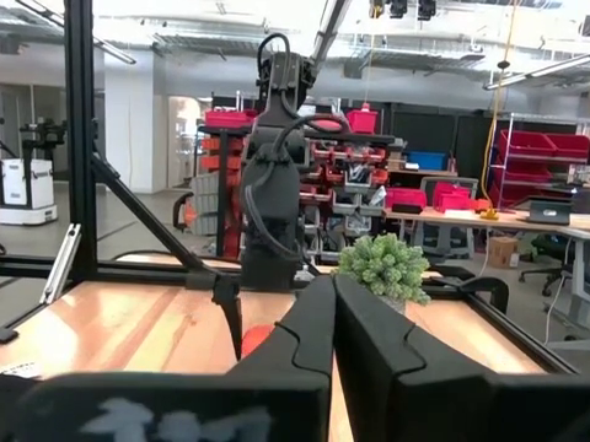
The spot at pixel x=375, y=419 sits 0.2 feet from the camera.
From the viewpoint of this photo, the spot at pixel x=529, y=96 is 15.3 feet away.
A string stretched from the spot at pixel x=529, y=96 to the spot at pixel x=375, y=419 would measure 18.3 feet.
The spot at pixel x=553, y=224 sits 7.3 feet from the camera.
